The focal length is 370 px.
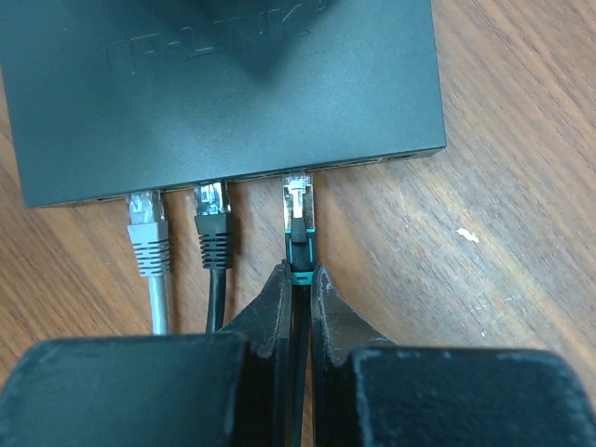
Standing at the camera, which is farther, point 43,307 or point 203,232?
point 43,307

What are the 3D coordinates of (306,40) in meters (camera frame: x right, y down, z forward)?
(0.000, -0.063, 0.122)

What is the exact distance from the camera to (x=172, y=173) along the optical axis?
0.13m

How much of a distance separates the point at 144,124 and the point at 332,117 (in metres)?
0.07

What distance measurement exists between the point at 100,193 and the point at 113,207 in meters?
0.03

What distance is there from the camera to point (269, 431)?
0.06 m

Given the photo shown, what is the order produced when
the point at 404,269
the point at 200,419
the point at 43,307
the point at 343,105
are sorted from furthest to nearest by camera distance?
the point at 43,307
the point at 404,269
the point at 343,105
the point at 200,419

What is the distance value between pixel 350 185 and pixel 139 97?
8.5 cm

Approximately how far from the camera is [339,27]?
12.1 centimetres

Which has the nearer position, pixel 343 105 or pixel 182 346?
pixel 182 346

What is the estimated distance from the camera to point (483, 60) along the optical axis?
139mm

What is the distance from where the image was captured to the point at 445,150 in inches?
5.62

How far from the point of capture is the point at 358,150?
124 millimetres

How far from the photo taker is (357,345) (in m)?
0.08

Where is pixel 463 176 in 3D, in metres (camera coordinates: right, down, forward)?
(0.062, -0.021, 0.143)

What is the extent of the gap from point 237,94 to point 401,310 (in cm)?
10.4

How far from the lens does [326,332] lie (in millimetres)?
85
